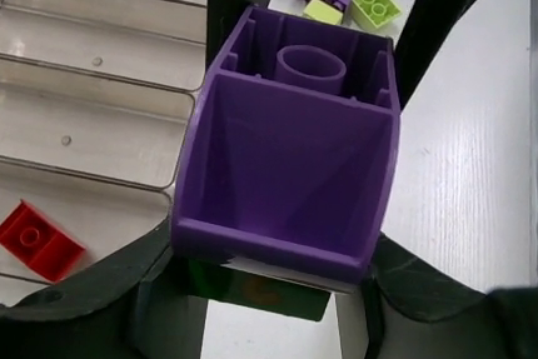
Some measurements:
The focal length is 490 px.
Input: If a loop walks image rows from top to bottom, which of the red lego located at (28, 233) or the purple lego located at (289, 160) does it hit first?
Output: the purple lego
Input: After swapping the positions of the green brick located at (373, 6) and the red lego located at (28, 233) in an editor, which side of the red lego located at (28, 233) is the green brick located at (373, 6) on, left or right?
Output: left
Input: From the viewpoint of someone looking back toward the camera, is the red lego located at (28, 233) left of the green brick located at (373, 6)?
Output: no
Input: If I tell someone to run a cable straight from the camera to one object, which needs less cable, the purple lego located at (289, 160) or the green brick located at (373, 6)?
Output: the purple lego
